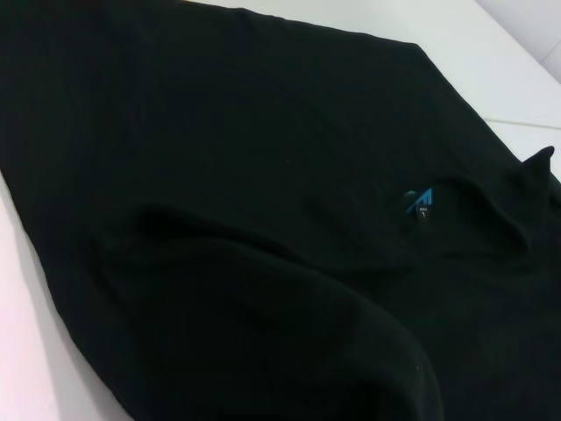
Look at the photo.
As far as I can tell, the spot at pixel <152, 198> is 278 millimeters from the camera.
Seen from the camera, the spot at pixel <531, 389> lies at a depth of 324 millimeters.
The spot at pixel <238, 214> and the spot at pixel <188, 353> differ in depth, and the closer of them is the spot at pixel <188, 353>.
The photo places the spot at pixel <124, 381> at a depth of 210 millimeters.
